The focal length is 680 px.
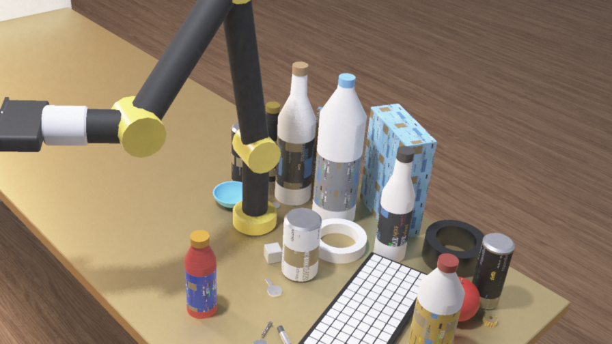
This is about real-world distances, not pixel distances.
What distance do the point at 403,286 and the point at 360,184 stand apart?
0.347 meters

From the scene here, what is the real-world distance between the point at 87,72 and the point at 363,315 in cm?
114.8

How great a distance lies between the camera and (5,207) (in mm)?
2424

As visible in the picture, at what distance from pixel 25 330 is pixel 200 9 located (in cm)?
131.6

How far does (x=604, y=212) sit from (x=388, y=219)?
1698mm

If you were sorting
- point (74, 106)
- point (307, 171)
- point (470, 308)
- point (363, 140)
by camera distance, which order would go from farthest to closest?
point (307, 171), point (363, 140), point (470, 308), point (74, 106)

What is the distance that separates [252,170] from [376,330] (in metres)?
0.371

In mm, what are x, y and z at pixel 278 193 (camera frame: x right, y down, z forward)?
(-58, 45, 1430)

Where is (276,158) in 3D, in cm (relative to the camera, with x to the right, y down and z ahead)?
(-5.5, -2.6, 126.2)

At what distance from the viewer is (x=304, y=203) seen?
4.711ft

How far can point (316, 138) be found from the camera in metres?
1.464

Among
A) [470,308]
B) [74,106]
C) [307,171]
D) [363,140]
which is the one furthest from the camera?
[307,171]

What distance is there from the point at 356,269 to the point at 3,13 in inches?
60.54

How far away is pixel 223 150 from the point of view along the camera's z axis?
5.232 ft

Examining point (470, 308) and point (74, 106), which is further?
point (470, 308)

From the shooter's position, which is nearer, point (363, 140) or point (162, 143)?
point (162, 143)

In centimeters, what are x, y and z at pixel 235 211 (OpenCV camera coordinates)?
(-13.8, 7.7, 134.1)

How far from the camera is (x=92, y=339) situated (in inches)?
76.23

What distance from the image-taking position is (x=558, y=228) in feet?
8.239

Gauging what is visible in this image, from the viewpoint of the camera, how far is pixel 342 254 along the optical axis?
127.1 cm

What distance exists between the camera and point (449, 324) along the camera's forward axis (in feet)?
3.391

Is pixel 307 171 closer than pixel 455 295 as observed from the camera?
No

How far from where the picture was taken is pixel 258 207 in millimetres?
1319
